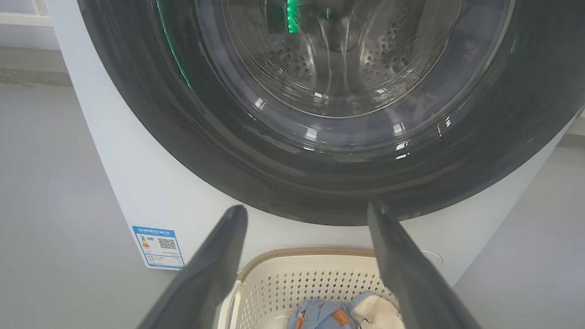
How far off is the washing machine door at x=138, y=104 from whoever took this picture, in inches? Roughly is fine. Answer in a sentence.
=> The washing machine door at x=138, y=104 sits 11 inches from the camera.
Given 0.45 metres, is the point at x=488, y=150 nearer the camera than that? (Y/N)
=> Y
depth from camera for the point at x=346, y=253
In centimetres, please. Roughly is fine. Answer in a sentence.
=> The camera sees the point at x=346, y=253 at a depth of 44 centimetres.
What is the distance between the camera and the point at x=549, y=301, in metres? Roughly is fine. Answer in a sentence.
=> The point at x=549, y=301 lies at roughly 0.51 metres from the camera.
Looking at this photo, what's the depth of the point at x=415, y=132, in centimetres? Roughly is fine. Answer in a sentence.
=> The camera is separated from the point at x=415, y=132 by 32 centimetres.
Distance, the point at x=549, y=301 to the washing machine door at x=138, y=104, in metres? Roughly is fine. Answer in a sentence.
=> The point at x=549, y=301 and the washing machine door at x=138, y=104 sit about 0.78 metres from each other.
